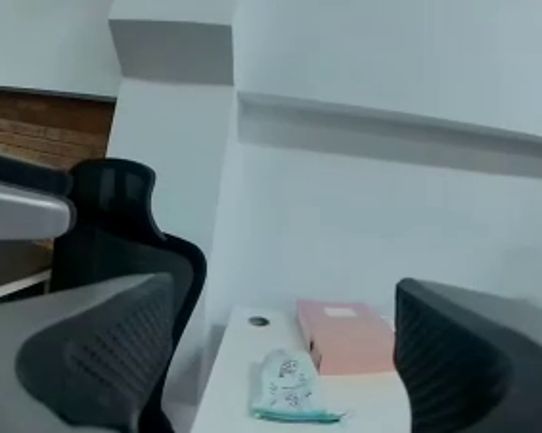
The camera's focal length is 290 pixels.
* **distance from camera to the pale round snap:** No pale round snap visible.
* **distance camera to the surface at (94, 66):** 0.895 metres.
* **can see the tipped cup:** No.
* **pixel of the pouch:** (290, 387)
